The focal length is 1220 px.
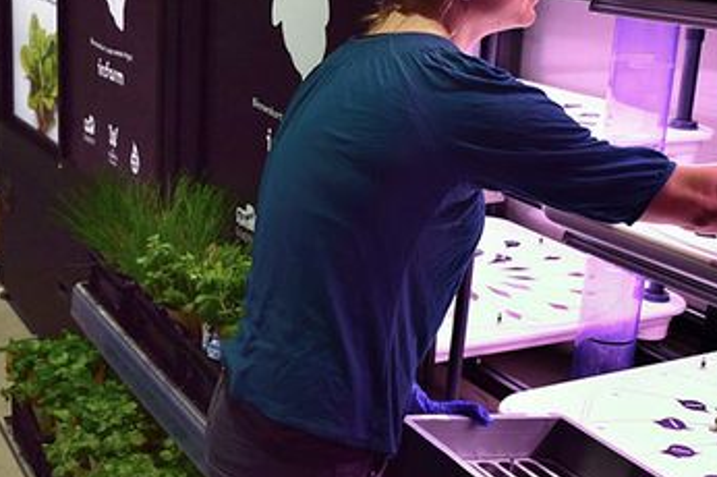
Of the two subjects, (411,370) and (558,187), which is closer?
(558,187)

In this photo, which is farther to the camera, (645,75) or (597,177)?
(645,75)

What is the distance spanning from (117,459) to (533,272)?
3.34ft

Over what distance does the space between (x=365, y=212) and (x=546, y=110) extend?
27cm

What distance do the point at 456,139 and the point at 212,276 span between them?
3.47 feet

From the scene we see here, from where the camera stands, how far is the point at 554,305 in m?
2.57

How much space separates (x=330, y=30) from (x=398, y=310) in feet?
3.55

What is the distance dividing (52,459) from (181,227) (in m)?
0.62

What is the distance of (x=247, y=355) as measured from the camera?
1763 millimetres

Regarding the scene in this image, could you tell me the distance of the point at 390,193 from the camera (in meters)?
1.59

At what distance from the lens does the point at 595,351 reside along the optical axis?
2.45m

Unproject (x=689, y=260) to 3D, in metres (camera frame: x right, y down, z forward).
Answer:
(0.47, 0.03, 1.77)

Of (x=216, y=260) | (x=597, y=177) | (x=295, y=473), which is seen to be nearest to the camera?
(x=597, y=177)

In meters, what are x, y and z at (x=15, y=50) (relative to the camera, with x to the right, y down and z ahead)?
(-1.46, -0.80, 5.11)

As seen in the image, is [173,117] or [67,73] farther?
[67,73]

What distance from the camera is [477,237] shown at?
175cm

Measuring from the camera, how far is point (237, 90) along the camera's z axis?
306 cm

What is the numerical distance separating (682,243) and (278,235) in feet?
1.92

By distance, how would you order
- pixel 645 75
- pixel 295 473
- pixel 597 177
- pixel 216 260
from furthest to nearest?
pixel 216 260 → pixel 645 75 → pixel 295 473 → pixel 597 177

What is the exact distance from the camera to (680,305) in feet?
8.44

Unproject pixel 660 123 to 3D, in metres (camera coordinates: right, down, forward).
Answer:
(0.52, -0.20, 2.19)

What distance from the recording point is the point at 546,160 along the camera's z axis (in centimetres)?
148

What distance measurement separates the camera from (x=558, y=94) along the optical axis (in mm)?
2852
